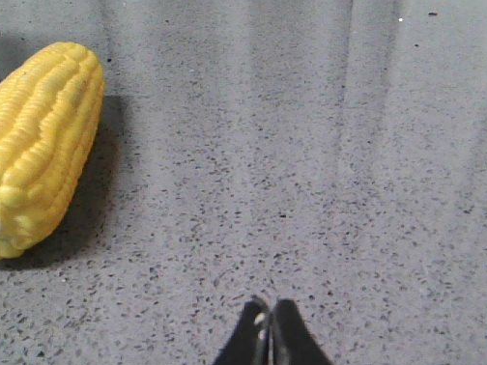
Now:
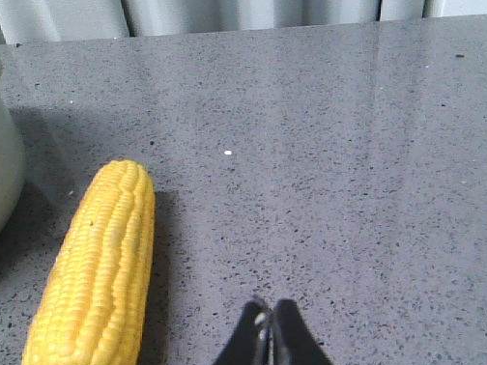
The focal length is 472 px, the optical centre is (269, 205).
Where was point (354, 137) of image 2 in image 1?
[325, 64]
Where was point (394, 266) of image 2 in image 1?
[366, 157]
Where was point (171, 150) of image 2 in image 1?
[129, 66]
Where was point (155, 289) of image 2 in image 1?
[97, 169]
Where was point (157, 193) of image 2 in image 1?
[108, 95]
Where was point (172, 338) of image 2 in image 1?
[111, 209]
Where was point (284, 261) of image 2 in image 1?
[246, 151]
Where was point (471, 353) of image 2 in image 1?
[448, 225]
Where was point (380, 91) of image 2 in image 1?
[353, 34]
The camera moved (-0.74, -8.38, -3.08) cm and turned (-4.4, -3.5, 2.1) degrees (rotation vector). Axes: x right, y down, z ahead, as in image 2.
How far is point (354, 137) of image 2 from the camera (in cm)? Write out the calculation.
Match in image 1: (325, 64)
Lens distortion: small
Corrected for the turn = (325, 64) rotated by (4.4, 3.5, -2.1) degrees = (350, 19)
Shift in y = 19 - 137 = -118 px
Pixels from centre = 19 - 205 = -186 px
Depth = (focal length * move down - pixels from centre * move ahead) / shift = (472 * (-8.38) - (-186) * (-3.08)) / (-118) = (-3955.36 - 572.88) / (-118) = -4528.24 / (-118) = 38.4 cm
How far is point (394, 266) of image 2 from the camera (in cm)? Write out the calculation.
Match in image 1: (366, 157)
Lens distortion: small
Corrected for the turn = (366, 157) rotated by (4.4, 3.5, -2.1) degrees = (395, 115)
Shift in y = 115 - 266 = -151 px
Pixels from centre = 115 - 205 = -90 px
Depth = (focal length * move down - pixels from centre * move ahead) / shift = (472 * (-8.38) - (-90) * (-3.08)) / (-151) = (-3955.36 - 277.2) / (-151) = -4232.56 / (-151) = 28.0 cm
